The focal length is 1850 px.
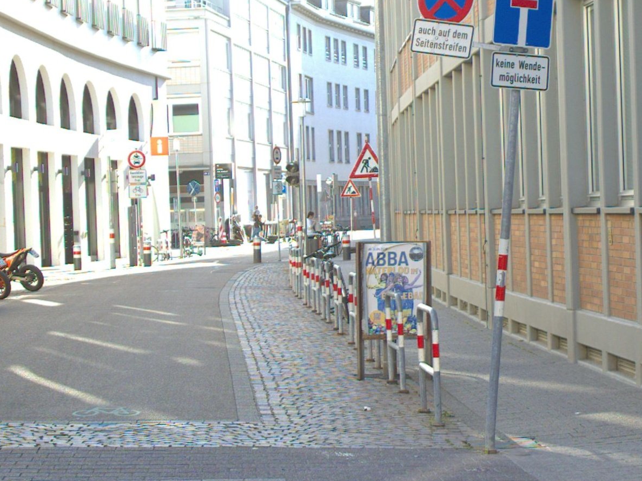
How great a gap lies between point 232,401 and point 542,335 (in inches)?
222

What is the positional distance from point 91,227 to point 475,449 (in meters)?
57.2

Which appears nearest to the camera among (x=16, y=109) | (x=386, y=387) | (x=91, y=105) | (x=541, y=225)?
(x=386, y=387)

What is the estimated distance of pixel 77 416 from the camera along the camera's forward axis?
46.5 feet

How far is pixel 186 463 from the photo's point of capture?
446 inches

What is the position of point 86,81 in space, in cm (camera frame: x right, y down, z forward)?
(-860, -581, 6798)

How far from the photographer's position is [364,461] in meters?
11.5

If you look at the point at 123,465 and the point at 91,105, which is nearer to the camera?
the point at 123,465

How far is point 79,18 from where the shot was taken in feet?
219

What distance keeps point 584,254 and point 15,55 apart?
135 feet

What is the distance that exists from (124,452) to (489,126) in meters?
13.7

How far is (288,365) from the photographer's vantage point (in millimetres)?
18593

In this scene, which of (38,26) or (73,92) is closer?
(38,26)

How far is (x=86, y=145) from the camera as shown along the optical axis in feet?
220

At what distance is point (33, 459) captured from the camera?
11.5 metres

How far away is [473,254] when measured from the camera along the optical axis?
2628 cm

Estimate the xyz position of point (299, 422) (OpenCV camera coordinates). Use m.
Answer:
(-0.16, 1.36, 13.85)

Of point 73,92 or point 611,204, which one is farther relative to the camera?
point 73,92

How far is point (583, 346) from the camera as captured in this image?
17467mm

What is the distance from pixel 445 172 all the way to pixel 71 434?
18.7 metres

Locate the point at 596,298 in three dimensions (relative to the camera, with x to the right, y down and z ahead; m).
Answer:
(2.56, 0.53, 17.18)

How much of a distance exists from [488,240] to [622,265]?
338 inches

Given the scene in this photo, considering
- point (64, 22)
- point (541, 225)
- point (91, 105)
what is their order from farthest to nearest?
point (91, 105) > point (64, 22) > point (541, 225)
